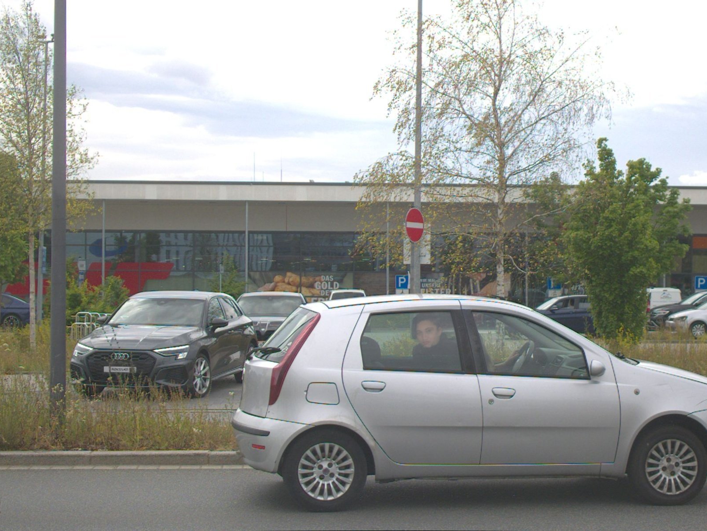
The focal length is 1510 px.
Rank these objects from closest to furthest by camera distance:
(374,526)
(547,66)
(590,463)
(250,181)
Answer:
1. (374,526)
2. (590,463)
3. (547,66)
4. (250,181)

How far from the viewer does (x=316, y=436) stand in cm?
1025

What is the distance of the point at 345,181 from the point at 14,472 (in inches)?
2223

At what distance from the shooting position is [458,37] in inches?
1097

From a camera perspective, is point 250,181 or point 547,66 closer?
point 547,66

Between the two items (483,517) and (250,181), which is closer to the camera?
(483,517)

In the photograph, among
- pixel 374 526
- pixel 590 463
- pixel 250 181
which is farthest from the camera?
pixel 250 181

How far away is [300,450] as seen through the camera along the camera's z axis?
1024 centimetres

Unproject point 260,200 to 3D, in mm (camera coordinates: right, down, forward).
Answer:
(-4203, -2907, 68186)

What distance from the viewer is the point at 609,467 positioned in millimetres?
10575

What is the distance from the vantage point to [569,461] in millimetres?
10479

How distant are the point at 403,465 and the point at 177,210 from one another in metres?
62.9

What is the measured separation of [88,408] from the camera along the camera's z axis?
13588 millimetres

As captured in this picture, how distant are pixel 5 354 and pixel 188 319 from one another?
278 inches

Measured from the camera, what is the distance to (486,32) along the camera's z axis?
91.3 ft

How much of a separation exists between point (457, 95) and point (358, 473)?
1842 centimetres

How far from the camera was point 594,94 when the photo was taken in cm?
2743

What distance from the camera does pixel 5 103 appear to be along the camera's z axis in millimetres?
28967

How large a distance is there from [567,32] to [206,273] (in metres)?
45.9

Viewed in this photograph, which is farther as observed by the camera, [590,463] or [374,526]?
[590,463]

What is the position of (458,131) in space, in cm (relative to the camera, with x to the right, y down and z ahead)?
(205, -258, 2937)

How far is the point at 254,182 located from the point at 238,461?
58.4 meters

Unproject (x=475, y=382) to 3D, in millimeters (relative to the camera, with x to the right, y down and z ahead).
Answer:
(843, 806, 10458)
